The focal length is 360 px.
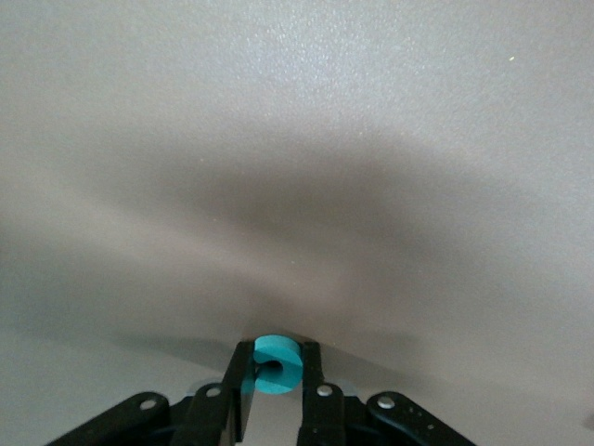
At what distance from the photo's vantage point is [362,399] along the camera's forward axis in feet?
0.53

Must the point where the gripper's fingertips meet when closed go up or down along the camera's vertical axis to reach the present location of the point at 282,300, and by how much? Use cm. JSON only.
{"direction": "up", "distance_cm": 3.2}

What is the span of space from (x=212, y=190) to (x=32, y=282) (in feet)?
0.30

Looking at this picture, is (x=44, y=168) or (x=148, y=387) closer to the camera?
(x=44, y=168)

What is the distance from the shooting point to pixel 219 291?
0.490 ft

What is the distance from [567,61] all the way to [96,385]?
230 mm

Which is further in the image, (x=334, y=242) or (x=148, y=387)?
(x=148, y=387)

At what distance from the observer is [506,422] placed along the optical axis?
0.16m

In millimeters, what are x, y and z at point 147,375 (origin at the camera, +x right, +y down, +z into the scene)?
(-70, 68, 164)

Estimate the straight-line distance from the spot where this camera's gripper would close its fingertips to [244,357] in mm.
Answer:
24

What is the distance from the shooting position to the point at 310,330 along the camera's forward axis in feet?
0.50

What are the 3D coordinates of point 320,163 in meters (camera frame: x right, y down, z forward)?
(0.008, -0.023, 0.132)

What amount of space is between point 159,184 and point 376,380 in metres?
0.12

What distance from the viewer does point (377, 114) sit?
0.13 m

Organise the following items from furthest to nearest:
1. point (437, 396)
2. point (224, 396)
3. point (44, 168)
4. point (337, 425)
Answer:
point (437, 396) → point (44, 168) → point (224, 396) → point (337, 425)

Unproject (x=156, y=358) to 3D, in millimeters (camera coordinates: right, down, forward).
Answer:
(-64, 59, 161)

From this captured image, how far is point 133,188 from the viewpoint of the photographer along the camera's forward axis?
0.455ft

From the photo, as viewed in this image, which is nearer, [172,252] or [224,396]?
[224,396]

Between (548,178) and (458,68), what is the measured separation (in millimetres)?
52

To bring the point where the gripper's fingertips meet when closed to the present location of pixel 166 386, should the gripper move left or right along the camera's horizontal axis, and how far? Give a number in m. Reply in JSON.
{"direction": "left", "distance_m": 0.051}

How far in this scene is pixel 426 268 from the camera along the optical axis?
142 mm

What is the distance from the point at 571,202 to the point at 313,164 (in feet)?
0.32

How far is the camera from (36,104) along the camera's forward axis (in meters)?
0.13

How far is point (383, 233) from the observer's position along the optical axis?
0.14 m

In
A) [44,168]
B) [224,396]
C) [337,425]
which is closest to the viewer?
[337,425]

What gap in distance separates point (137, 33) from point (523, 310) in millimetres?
180

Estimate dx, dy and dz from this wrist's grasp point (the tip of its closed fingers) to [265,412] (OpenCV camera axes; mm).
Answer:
(-5, 23, 2)
